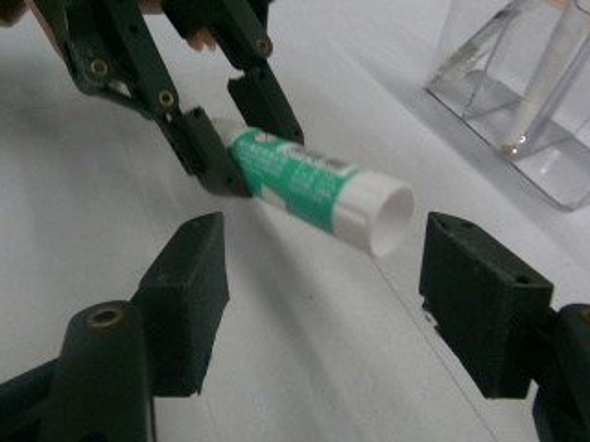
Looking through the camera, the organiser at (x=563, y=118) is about 19.8 cm away.
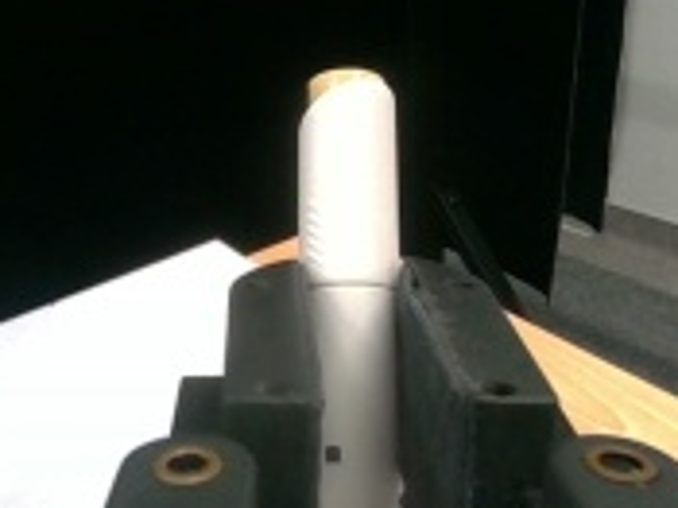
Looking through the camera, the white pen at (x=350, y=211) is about 9.9 cm away.
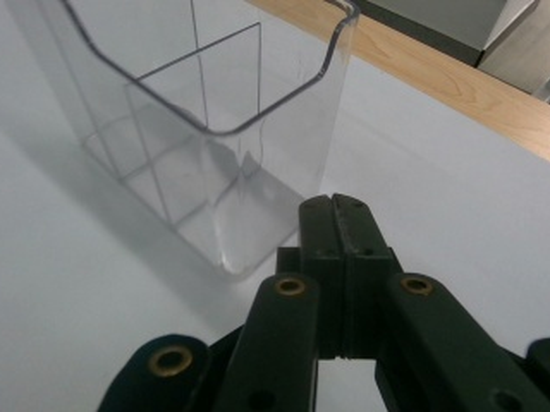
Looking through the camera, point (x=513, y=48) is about 151.3 cm away.
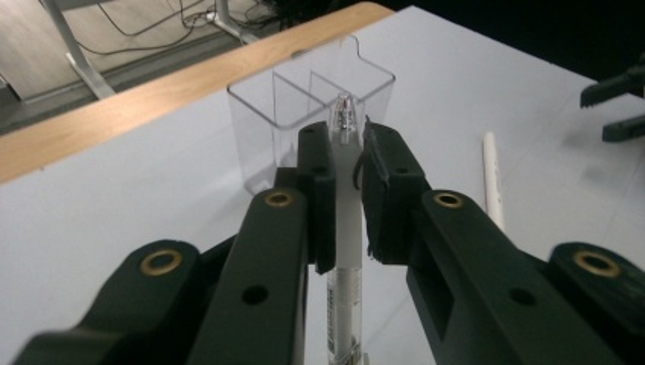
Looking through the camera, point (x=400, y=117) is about 37.4 cm away.
